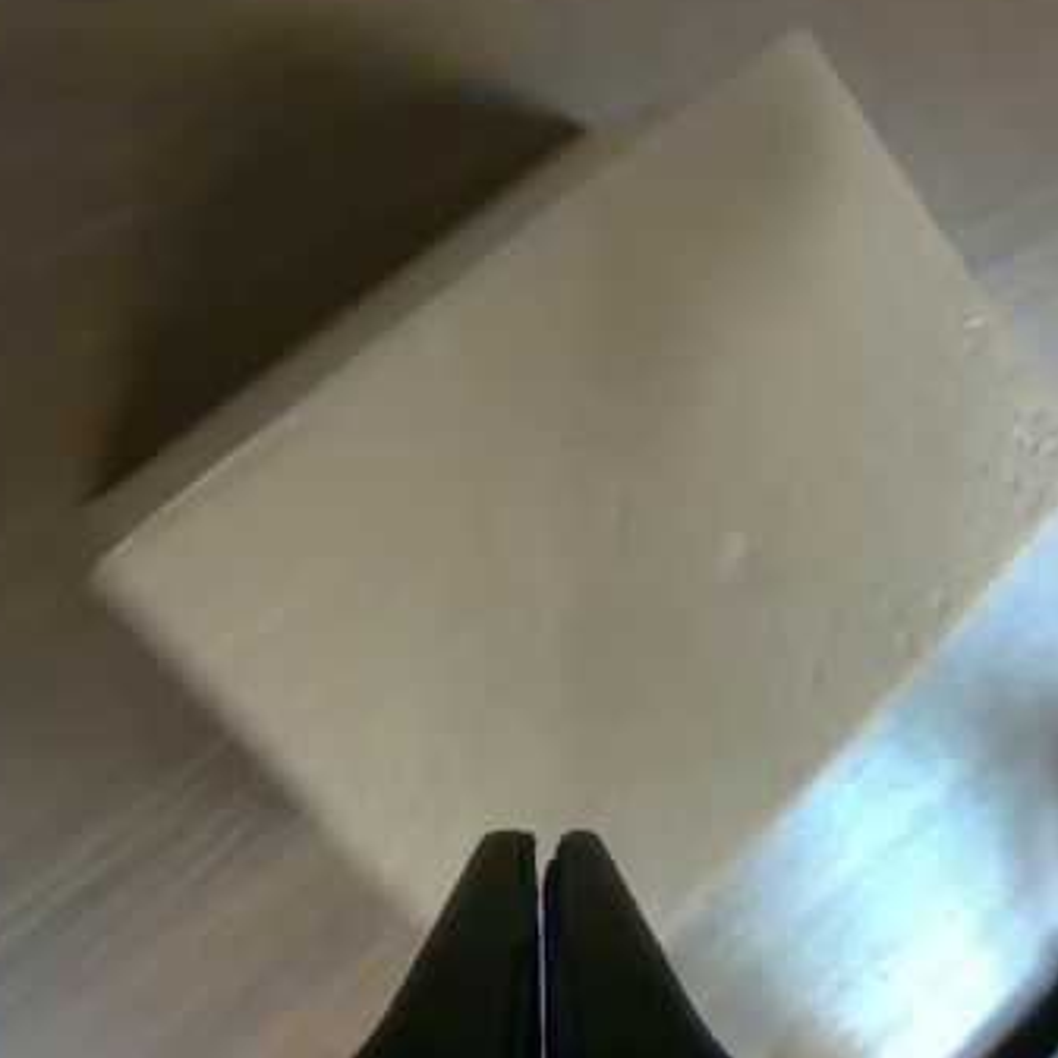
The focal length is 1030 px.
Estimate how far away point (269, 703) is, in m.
0.203
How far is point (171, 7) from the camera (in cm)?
27.2
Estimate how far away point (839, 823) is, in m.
0.412
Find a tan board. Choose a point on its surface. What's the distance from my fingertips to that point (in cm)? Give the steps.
Where the fingertips would meet: at (553, 884), depth ~ 9.5 cm
Tan board: at (555, 555), depth ~ 22.2 cm
Ahead = object depth - fingertip depth = 22.2 - 9.5 = 12.7 cm
Right of the fingertips ~ -0.1 cm
Down from the fingertips ~ -2.7 cm
Total distance = sqrt(ahead**2 + right**2 + down**2) = sqrt(12.7**2 + (-0.1)**2 + (-2.7)**2) = 13.0 cm
